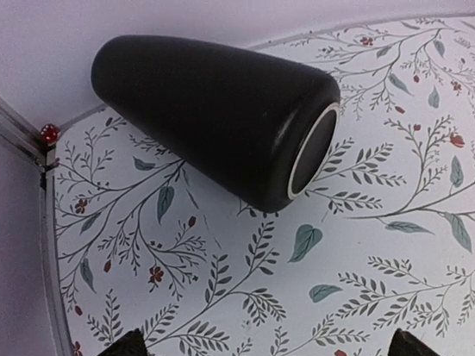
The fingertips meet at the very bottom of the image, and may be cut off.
finger-to-black cylinder gap - 10.4cm.
